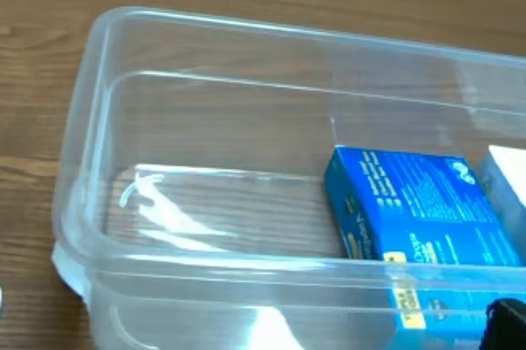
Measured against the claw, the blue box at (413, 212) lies right.
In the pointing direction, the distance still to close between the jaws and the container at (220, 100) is eighteen centimetres.
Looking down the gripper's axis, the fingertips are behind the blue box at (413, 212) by fifteen centimetres.
